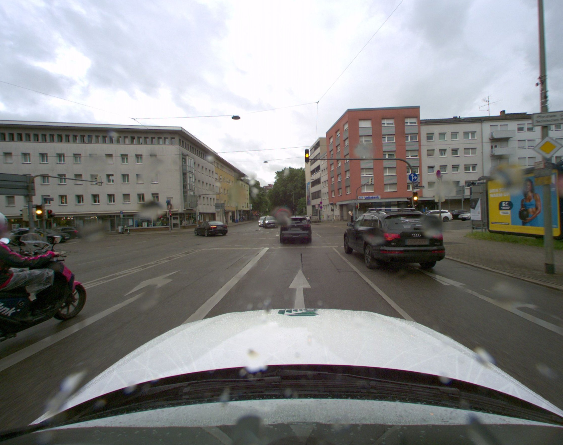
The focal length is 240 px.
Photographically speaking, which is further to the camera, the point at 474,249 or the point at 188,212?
the point at 188,212

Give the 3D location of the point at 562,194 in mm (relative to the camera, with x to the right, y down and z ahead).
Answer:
(10273, -1022, 8285)

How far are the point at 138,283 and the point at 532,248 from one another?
13252 mm

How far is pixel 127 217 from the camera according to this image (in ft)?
126

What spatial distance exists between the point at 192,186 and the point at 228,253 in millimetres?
34344

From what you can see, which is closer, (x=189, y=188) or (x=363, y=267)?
(x=363, y=267)

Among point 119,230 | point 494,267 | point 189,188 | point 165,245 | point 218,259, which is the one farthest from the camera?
point 189,188

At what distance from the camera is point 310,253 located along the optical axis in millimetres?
10328

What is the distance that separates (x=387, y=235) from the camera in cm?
620

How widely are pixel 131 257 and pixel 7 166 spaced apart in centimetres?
4059

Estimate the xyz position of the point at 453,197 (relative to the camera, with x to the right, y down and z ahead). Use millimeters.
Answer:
(28197, -3978, 38243)

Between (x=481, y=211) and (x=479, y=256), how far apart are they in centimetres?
835

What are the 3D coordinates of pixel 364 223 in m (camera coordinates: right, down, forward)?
(2.72, 0.02, 7.79)

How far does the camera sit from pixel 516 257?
760 cm

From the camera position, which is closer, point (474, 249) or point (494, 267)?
point (494, 267)

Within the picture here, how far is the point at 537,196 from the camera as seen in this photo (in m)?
9.37

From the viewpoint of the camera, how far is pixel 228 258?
368 inches

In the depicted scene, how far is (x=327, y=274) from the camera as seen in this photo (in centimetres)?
654

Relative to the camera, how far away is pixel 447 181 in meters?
40.0

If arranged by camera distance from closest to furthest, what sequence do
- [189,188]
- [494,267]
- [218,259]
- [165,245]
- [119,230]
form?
[494,267] < [218,259] < [165,245] < [119,230] < [189,188]

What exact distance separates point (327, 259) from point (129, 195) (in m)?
38.1

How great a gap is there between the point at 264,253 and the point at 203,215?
133 feet

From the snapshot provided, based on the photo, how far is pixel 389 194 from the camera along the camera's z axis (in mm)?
40174
